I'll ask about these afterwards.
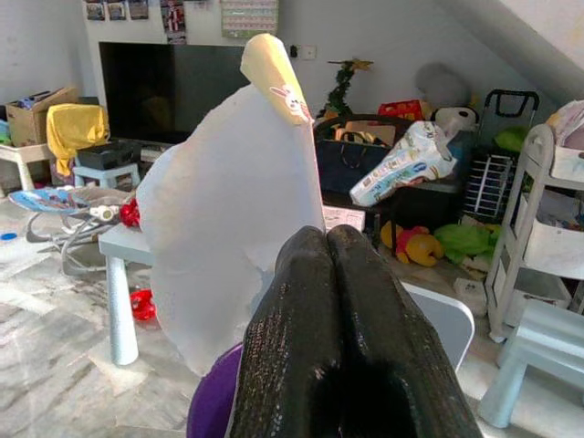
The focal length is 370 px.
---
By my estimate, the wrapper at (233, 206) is 14 centimetres from the camera.
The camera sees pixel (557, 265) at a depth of 120 centimetres.
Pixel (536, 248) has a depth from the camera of 122 centimetres.
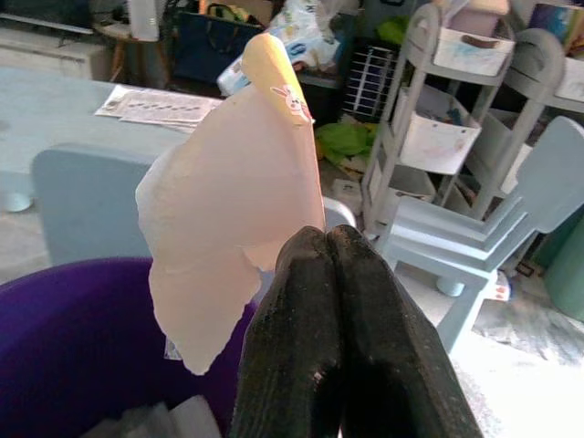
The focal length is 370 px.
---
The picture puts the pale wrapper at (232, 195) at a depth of 13 centimetres.
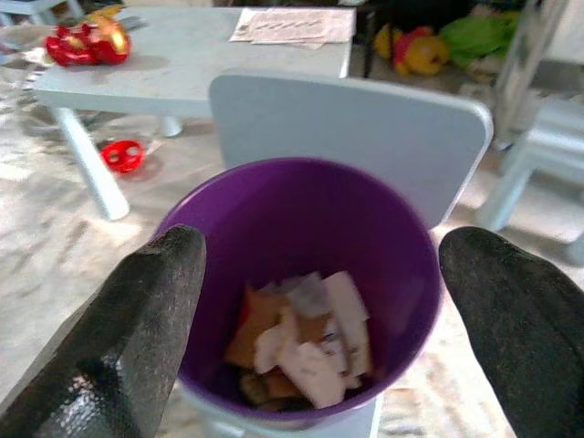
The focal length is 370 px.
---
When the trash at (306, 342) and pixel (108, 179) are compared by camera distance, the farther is pixel (108, 179).
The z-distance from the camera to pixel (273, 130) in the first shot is 12 centimetres.
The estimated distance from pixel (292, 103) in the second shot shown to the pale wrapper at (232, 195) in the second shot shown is 4 centimetres.
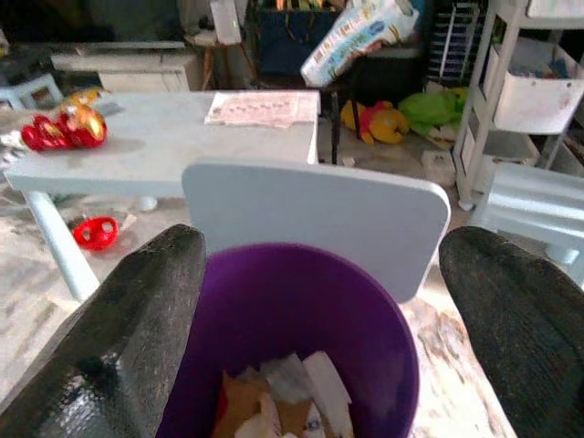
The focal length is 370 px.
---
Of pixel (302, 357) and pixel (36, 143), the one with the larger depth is pixel (36, 143).
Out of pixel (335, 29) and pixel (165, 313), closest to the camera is pixel (165, 313).
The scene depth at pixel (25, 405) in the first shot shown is 109 centimetres.
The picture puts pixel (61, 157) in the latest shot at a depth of 94 centimetres.
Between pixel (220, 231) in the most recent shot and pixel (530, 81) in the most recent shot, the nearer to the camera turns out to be pixel (220, 231) in the most recent shot.
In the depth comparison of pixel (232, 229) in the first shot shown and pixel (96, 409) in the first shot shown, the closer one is pixel (232, 229) in the first shot shown.
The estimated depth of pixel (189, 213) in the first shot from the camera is 15 centimetres.
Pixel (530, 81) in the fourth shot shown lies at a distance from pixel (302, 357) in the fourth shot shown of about 102 centimetres.
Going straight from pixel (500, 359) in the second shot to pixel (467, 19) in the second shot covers 99 centimetres.
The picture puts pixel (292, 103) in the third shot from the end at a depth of 11 centimetres.
